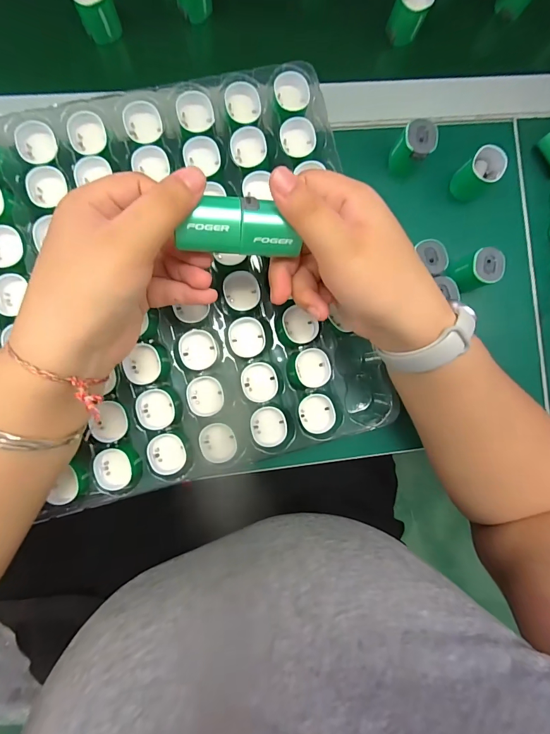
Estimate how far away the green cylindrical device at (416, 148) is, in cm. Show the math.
Edges: (430, 120), (395, 177)
Physical size: about 5.7 cm
Size in the image = sqrt((430 - 395)^2 + (177 - 120)^2) = 67 px
Focal length: about 360 px
Distance = focal length * physical size / size in the image = 360 * 5.7 / 67 = 30.6 cm
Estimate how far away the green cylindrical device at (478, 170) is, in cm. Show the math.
Edges: (454, 199), (503, 150)
Physical size: about 6.1 cm
Size in the image = sqrt((503 - 454)^2 + (199 - 150)^2) = 69 px
Distance = focal length * physical size / size in the image = 360 * 6.1 / 69 = 31.8 cm
